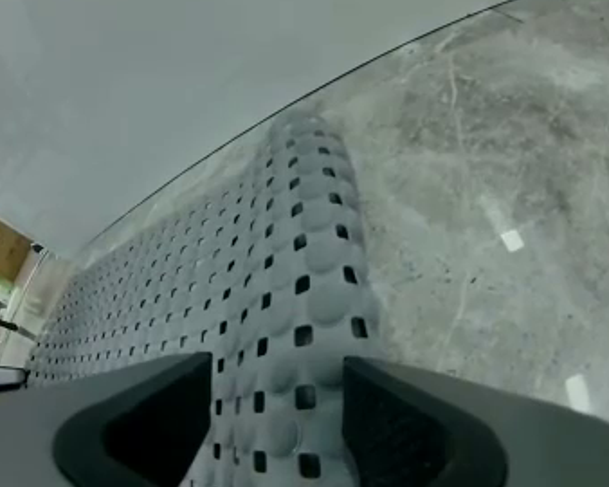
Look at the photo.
[request] Which is the closer of the two, the point at column 429, row 42 or the point at column 65, row 202?
[reply] the point at column 429, row 42
[request] Of the point at column 263, row 6 and the point at column 402, row 177, which one is farther from the camera?
[reply] the point at column 263, row 6
[request] What is the true 3D distance from the point at column 429, row 42 to the point at column 164, row 345?
[reply] 406 millimeters
[request] How much more depth does the point at column 426, row 119 have than the point at column 164, row 345?
[reply] 28 millimeters
[request] How far is the point at column 65, row 202 to the point at column 402, row 177?
[reply] 611 millimeters
[request] How far would I have to move to get from the point at column 263, row 6 to the point at column 426, row 119 in a straight line?
[reply] 216 millimeters
